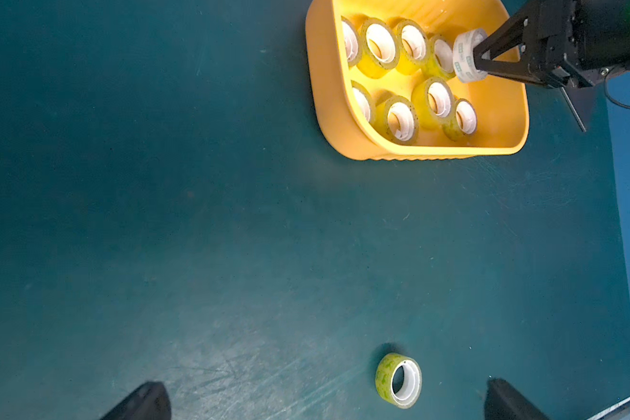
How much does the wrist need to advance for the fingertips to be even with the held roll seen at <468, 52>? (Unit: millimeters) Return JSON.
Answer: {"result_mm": 295}
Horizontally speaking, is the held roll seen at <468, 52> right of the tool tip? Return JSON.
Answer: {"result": true}
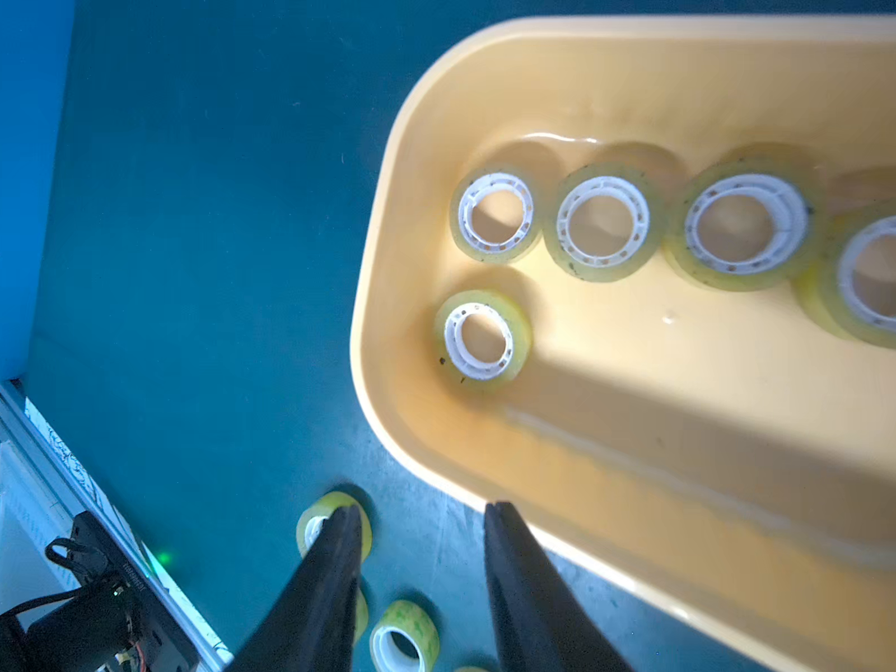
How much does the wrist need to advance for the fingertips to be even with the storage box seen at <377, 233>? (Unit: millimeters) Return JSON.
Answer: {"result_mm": 83}
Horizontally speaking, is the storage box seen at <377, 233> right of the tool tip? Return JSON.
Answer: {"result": false}
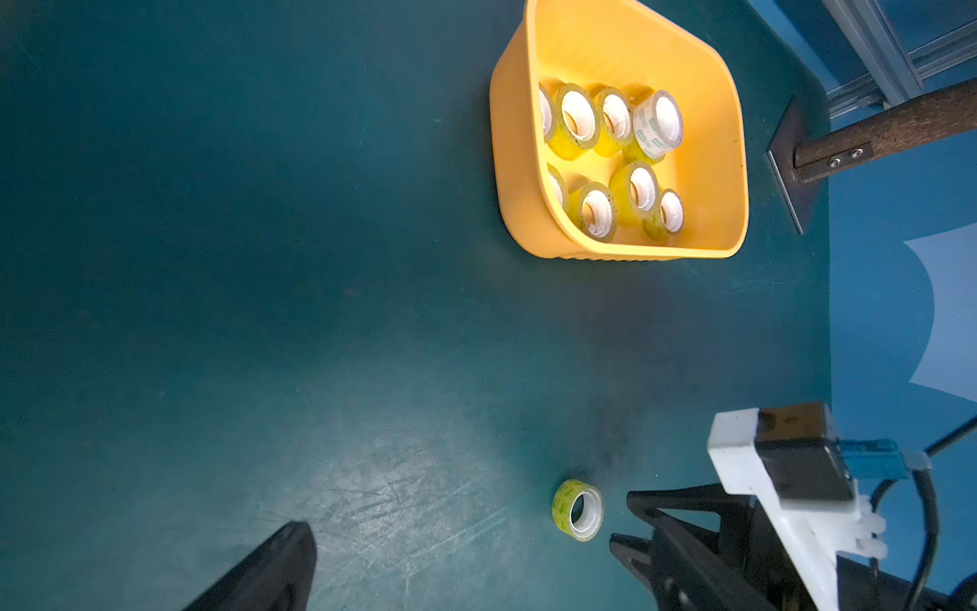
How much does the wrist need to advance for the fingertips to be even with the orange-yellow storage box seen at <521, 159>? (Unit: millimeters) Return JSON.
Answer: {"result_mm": 159}
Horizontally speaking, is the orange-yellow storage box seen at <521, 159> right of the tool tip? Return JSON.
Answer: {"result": true}
